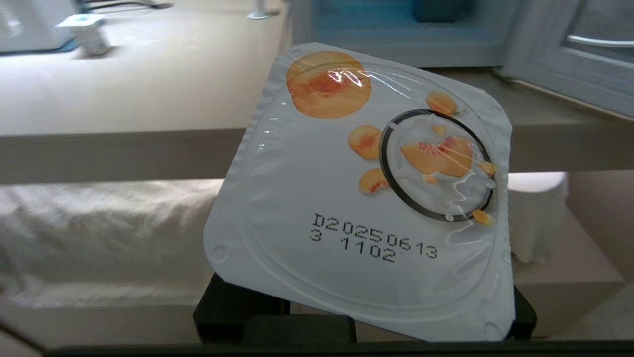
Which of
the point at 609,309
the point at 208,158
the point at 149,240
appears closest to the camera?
the point at 208,158

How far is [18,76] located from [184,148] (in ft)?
1.283

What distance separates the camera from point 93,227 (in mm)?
769

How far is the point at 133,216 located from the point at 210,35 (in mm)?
453

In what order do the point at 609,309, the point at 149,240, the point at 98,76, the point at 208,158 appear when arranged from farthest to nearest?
the point at 609,309 → the point at 149,240 → the point at 98,76 → the point at 208,158

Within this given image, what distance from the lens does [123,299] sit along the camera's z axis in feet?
2.629

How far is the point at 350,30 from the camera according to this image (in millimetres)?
562

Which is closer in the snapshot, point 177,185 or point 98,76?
point 98,76

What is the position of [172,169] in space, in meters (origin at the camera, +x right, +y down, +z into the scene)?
(-0.225, -0.015, 0.497)

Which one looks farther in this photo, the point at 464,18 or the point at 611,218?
the point at 611,218

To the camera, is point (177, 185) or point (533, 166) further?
point (177, 185)

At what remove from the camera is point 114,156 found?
1.554ft

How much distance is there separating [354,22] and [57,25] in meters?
0.605

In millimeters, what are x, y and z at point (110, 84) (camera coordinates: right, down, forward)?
(-356, -163, 550)

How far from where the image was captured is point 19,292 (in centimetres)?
80.0

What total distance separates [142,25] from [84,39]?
0.180 meters

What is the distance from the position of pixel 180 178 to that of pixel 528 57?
1.850 feet

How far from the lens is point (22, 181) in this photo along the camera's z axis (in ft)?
1.641

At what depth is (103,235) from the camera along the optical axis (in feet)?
2.540

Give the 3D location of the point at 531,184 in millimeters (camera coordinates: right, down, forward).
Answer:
(472, 11, 707)

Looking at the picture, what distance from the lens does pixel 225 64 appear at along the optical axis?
59.9cm

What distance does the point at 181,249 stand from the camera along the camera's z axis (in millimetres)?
777

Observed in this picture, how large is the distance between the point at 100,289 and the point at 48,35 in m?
0.589
